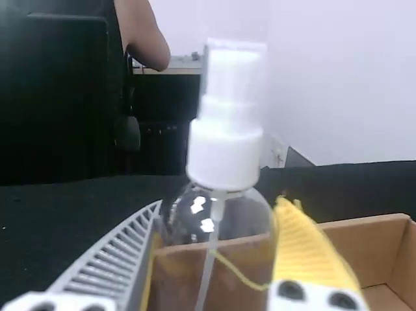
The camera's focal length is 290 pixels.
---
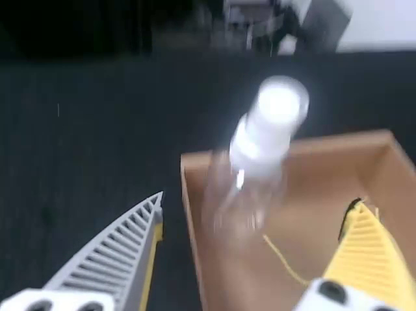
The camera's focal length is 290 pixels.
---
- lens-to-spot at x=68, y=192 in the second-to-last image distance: 27.0 cm.
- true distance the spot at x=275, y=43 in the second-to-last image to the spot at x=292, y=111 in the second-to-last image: 38.4 cm.
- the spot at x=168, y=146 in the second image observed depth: 26.5 cm.
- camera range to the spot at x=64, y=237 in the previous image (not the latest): 21.8 cm.
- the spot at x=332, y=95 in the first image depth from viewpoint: 112.3 cm.
